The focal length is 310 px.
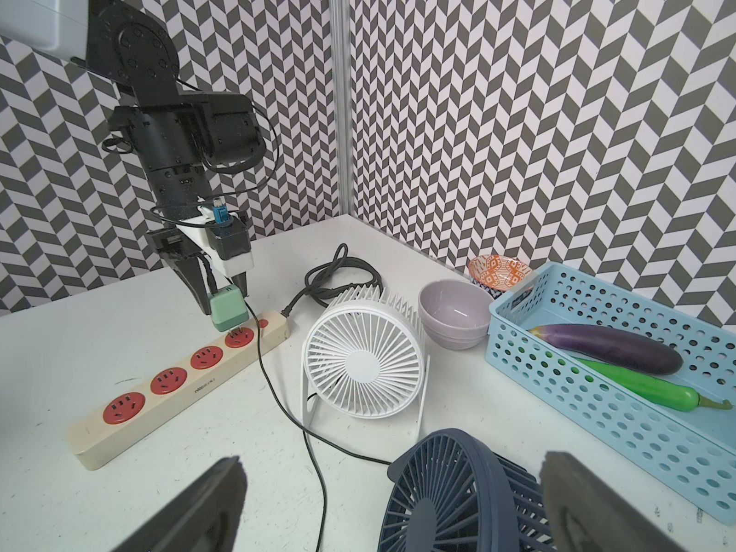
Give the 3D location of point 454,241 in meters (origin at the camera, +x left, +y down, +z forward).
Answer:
(-0.184, -0.065, 0.646)

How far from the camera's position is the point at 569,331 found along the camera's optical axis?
0.422m

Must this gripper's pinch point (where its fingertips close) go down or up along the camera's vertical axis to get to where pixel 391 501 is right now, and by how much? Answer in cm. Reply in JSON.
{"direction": "down", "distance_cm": 11.9}

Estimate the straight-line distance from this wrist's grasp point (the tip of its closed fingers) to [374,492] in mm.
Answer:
247

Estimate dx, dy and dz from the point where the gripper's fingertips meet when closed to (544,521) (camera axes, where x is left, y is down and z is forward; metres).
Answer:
(-0.104, 0.089, 0.092)

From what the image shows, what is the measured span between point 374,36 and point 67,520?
31.96 inches

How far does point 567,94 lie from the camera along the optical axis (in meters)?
0.429

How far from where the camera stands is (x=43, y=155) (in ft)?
1.650

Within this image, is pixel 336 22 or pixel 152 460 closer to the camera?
pixel 152 460

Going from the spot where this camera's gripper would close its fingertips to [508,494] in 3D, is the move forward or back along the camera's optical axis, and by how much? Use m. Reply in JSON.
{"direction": "forward", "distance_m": 0.079}

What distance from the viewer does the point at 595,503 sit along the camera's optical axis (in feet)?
0.218

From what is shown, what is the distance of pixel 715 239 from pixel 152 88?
2.062 ft

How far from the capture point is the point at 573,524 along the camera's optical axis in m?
0.072

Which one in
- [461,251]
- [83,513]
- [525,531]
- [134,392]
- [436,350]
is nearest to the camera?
[525,531]

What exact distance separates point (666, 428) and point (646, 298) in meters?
0.205

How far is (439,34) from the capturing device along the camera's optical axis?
54.0 cm

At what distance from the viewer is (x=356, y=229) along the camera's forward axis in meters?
0.794

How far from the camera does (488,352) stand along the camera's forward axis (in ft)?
1.380

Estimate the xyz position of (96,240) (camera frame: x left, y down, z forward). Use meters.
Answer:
(0.504, -0.059, 0.582)

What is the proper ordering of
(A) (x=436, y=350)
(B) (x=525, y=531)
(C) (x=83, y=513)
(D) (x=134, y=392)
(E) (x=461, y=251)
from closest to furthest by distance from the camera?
(B) (x=525, y=531) < (C) (x=83, y=513) < (D) (x=134, y=392) < (A) (x=436, y=350) < (E) (x=461, y=251)

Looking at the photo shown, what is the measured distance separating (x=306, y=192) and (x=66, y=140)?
446 mm

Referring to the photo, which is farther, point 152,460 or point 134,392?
point 134,392

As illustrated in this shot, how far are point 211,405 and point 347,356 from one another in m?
0.184

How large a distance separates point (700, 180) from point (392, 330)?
0.398 m

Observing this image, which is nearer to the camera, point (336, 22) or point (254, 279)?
point (254, 279)

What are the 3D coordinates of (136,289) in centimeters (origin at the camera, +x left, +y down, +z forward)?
(41.9, 2.5, 56.4)

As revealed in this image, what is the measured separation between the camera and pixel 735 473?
244 mm
